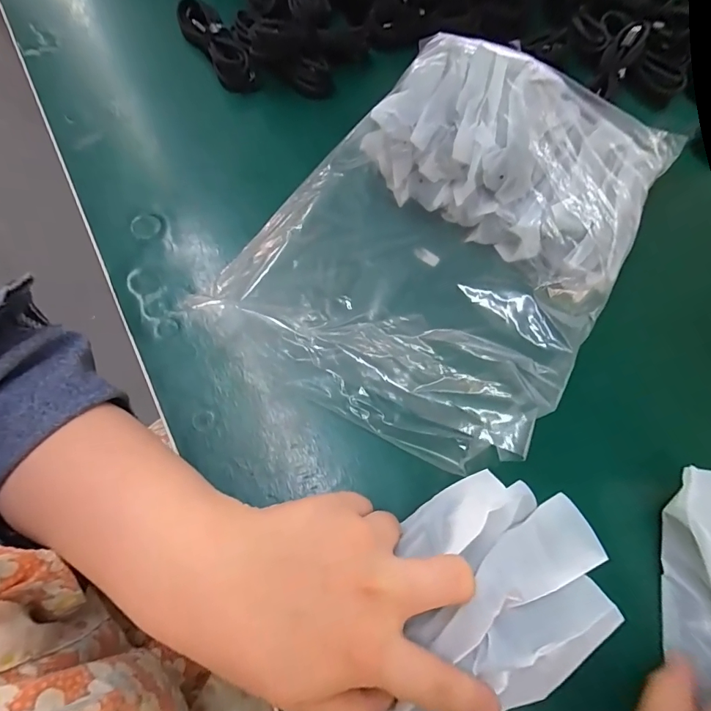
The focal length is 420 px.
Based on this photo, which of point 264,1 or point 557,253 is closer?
point 557,253

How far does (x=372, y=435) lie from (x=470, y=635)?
4.55 inches

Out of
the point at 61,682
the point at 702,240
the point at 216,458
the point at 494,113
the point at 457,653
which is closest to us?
the point at 61,682

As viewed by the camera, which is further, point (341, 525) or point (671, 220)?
point (671, 220)

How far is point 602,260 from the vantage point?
0.976 ft

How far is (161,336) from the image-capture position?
0.286 metres

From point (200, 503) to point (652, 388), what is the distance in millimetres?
746

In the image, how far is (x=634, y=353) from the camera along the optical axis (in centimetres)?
69.3

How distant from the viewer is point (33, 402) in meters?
0.192

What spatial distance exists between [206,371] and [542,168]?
27.9 cm

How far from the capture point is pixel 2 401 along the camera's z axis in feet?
0.617

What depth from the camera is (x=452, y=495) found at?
0.228m

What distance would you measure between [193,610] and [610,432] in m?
0.735

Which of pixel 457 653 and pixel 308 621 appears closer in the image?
pixel 308 621

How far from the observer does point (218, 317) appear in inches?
11.55

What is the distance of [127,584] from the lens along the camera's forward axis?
0.167m

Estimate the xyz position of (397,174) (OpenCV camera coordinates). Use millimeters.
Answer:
(31, -135, 317)

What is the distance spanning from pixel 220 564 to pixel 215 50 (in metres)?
0.415

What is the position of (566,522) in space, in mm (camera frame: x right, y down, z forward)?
(107, 85, 215)

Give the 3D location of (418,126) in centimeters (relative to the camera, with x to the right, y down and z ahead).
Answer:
(4.3, -15.5, 28.6)

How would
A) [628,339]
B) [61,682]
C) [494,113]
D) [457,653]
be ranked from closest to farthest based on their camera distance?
1. [61,682]
2. [457,653]
3. [494,113]
4. [628,339]

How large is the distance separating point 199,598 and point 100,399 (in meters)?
0.109

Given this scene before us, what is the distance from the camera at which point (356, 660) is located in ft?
0.562
